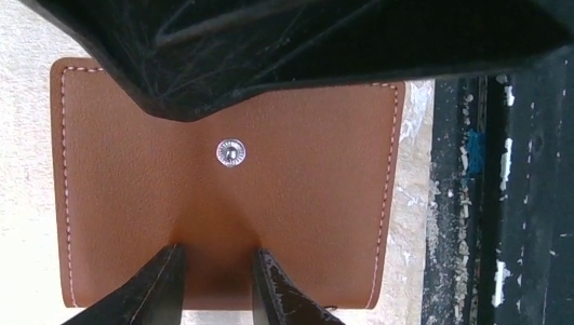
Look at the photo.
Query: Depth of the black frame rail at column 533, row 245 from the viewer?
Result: 0.179 meters
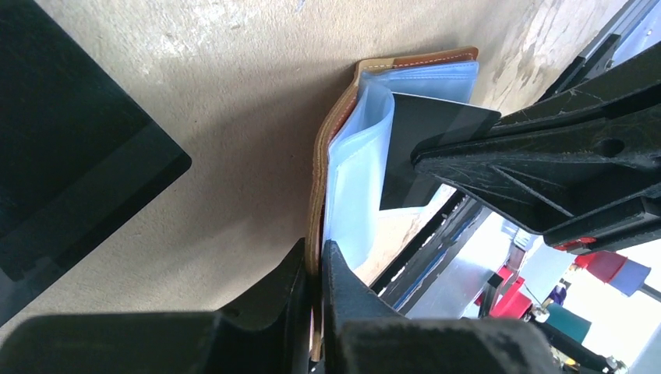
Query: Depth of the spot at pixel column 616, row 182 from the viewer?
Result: 0.146 meters
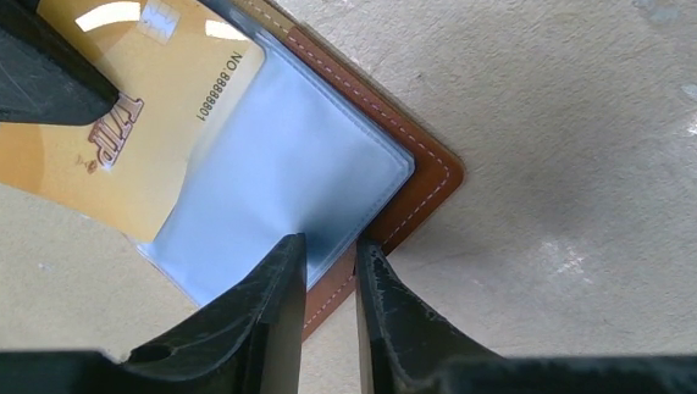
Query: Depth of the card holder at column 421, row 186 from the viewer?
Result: 0.137 meters
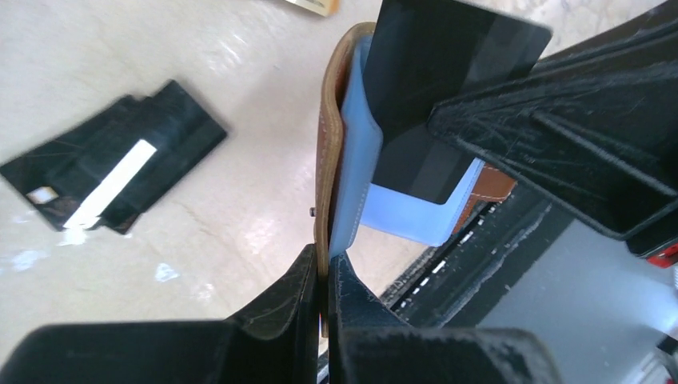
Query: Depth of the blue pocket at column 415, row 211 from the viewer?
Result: 0.159 meters
